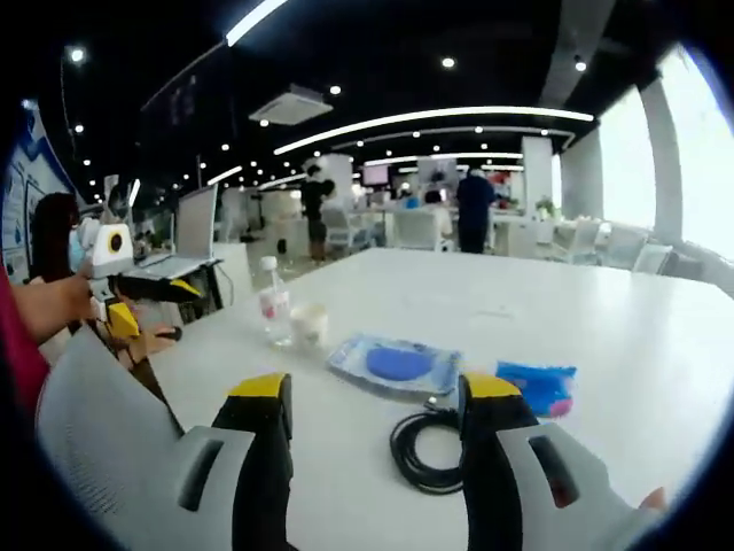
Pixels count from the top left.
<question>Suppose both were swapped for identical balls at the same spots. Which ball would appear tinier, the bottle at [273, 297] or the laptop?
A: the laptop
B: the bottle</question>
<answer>A: the laptop</answer>
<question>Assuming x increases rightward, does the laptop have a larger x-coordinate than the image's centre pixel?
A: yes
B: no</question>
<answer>B: no</answer>
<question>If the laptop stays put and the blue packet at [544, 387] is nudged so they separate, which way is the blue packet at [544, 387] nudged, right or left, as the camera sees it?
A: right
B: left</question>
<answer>A: right</answer>
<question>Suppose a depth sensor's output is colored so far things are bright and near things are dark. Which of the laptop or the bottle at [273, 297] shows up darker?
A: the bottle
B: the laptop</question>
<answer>A: the bottle</answer>
